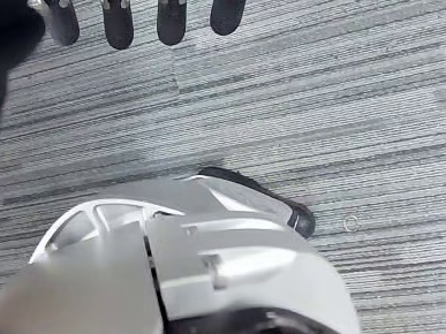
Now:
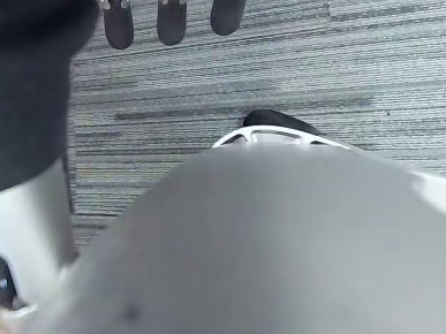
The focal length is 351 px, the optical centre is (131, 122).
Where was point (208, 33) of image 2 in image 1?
[79, 113]
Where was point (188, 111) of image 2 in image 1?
[70, 188]
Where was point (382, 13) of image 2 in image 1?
[218, 83]
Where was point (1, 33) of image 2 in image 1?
on the gripper
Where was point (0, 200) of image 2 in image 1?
moved
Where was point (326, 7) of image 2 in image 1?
[173, 82]
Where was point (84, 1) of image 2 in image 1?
on the gripper
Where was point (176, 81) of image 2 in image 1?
[57, 160]
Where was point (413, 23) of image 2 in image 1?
[243, 90]
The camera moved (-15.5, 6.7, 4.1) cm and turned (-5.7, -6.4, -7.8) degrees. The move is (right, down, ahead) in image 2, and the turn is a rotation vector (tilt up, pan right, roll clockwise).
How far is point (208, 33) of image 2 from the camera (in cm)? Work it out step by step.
Match in image 1: (79, 113)
Lens distortion: small
With the camera's turn undone = (79, 113) rotated by (5.7, 6.4, 7.8) degrees = (122, 74)
Parallax in x = 122 - 208 = -86 px
Pixels from centre = 122 - 131 = -9 px
Depth = (focal length · move right - pixels from centre · move ahead) / parallax = (351 · (-15.5) - (-9) · 4.1) / (-86) = (-5440.5 - (-36.9)) / (-86) = -5403.6 / (-86) = 62.8 cm
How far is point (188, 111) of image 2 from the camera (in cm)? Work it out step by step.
Match in image 1: (70, 188)
Lens distortion: small
With the camera's turn undone = (70, 188) rotated by (5.7, 6.4, 7.8) degrees = (104, 146)
Parallax in x = 104 - 188 = -84 px
Pixels from centre = 104 - 131 = -27 px
Depth = (focal length · move right - pixels from centre · move ahead) / parallax = (351 · (-15.5) - (-27) · 4.1) / (-84) = (-5440.5 - (-110.7)) / (-84) = -5329.8 / (-84) = 63.5 cm
